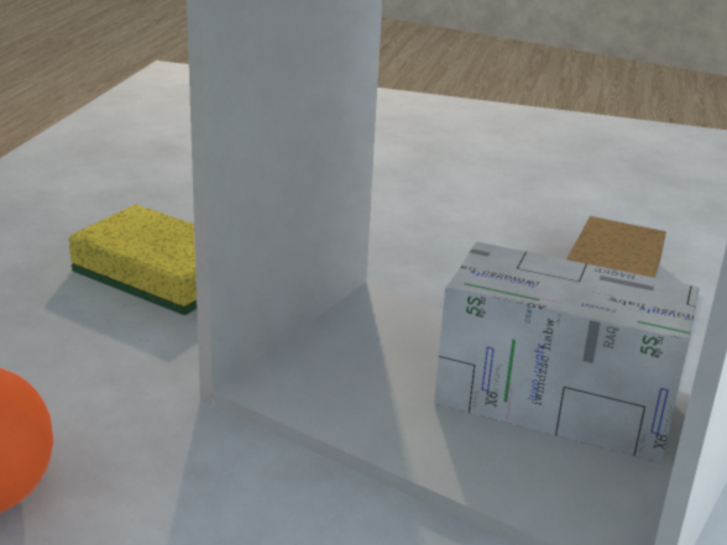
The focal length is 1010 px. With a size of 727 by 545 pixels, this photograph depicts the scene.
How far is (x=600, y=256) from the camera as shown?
0.700 m

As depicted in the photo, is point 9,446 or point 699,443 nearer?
point 699,443

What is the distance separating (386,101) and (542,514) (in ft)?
2.098

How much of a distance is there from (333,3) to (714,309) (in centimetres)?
27.9

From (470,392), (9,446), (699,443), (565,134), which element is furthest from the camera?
(565,134)

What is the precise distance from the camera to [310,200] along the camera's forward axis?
0.598m

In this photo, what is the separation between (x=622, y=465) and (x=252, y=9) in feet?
0.984

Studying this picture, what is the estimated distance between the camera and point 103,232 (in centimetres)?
69.5

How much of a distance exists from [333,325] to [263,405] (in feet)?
0.314

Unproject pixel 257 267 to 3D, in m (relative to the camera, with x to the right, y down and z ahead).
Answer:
(-0.060, -0.003, 0.570)

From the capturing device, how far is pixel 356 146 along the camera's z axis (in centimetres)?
62.5

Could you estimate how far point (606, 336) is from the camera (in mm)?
511

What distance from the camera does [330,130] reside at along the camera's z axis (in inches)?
23.37

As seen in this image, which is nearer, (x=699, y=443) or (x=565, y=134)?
(x=699, y=443)

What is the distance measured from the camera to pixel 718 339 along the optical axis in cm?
39.0

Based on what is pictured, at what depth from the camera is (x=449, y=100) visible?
42.08 inches

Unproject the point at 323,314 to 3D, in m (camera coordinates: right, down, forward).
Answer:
(-0.026, 0.027, 0.649)
